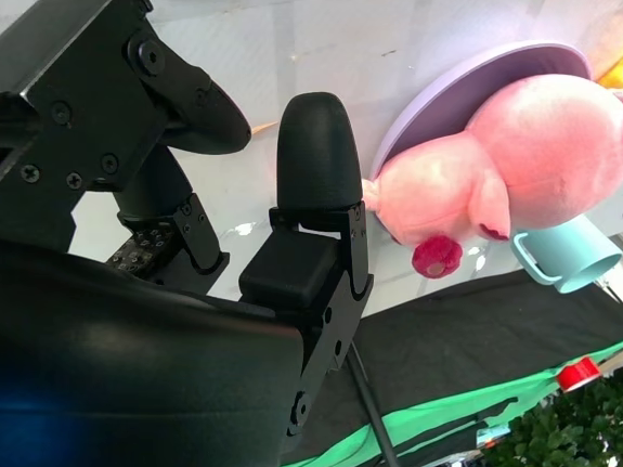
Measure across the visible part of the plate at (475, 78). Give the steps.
Physical size ≈ 13.8 cm
Edges: (386, 134), (574, 48)
Size in pixels = √((574 − 386)² + (134 − 48)²) = 207 px
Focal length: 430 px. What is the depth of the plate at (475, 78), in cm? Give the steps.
Distance from the camera = focal length × physical size / size in pixels = 430 × 13.8 / 207 = 28.7 cm
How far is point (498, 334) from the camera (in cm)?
99.3
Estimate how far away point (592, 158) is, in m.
0.267
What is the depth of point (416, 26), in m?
0.262
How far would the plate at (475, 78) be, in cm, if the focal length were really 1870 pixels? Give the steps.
Distance from the camera = focal length × physical size / size in pixels = 1870 × 13.8 / 207 = 124.7 cm
